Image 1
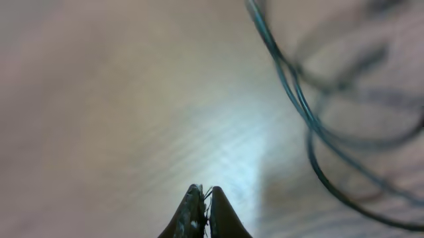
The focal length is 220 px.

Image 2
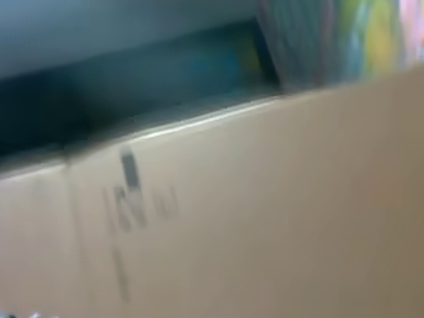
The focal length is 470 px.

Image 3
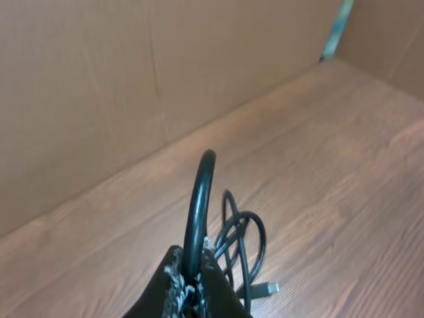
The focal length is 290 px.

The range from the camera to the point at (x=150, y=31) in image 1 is 9.6 inches.
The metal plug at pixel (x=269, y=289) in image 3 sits 22.3 inches from the camera.
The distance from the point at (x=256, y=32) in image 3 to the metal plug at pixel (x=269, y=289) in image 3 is 24.6 inches.
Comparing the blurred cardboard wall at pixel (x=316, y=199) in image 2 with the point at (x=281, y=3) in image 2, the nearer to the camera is the blurred cardboard wall at pixel (x=316, y=199) in image 2.
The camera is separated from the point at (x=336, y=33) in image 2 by 62.8 inches.
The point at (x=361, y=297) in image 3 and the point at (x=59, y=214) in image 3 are 26.8 inches apart.
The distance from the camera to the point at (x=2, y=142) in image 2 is 112.1 inches.
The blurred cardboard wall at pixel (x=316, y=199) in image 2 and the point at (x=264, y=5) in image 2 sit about 89.2 inches from each other.
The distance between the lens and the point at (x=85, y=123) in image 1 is 10.2 inches.
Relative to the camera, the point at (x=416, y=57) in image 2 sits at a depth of 41.7 inches.
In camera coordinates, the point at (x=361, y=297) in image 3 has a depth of 22.5 inches.
